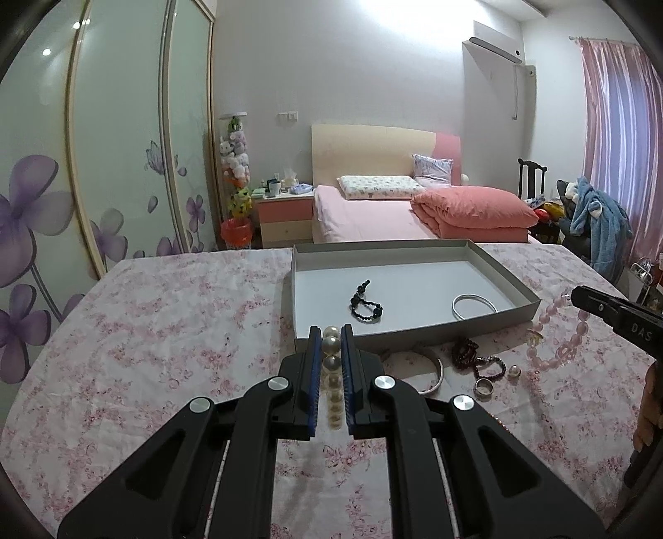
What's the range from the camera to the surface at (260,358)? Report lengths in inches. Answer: around 9.7 inches
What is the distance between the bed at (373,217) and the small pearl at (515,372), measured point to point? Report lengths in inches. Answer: around 55.2 inches
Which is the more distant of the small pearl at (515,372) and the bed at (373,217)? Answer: the bed
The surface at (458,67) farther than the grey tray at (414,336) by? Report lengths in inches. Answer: around 60.1 inches
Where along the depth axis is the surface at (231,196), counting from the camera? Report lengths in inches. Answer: around 79.9 inches
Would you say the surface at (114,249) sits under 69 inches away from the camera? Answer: yes
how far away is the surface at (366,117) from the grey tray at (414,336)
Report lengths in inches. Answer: around 90.0 inches
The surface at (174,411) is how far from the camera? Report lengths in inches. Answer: around 7.0 inches
